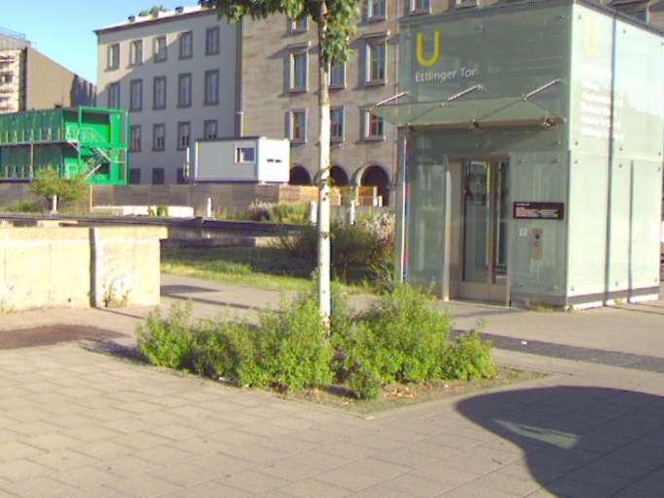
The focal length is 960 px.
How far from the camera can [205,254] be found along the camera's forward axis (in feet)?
66.4

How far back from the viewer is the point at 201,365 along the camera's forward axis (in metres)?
7.72

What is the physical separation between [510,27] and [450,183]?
2.37 m

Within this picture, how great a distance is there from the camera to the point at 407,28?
15.5 meters

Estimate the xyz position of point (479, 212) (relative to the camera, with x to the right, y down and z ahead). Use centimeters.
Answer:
(226, -57, 1599)

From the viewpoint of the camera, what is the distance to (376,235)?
20.7 m

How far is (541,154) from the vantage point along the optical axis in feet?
47.1

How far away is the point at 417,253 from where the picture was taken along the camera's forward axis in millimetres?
15592

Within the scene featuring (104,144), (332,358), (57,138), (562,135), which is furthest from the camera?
(104,144)

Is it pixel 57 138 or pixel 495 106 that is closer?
pixel 495 106

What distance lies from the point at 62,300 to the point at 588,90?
7.93 meters

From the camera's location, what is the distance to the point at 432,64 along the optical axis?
15.4m

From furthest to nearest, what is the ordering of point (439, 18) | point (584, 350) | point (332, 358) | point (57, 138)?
point (57, 138) → point (439, 18) → point (584, 350) → point (332, 358)

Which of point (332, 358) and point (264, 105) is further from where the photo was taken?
point (264, 105)

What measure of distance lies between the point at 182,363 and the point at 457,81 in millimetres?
8530

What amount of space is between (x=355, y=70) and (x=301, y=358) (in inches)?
2578

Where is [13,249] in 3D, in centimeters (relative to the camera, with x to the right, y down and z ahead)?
(-352, 1, 1026)

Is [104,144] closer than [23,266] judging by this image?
No

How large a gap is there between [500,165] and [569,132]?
1.40 m

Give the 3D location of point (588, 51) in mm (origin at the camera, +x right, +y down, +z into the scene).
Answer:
(3489, -2651, 14209)

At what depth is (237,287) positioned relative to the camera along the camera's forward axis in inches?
568

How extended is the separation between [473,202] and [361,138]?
2200 inches

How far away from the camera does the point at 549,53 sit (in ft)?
46.7
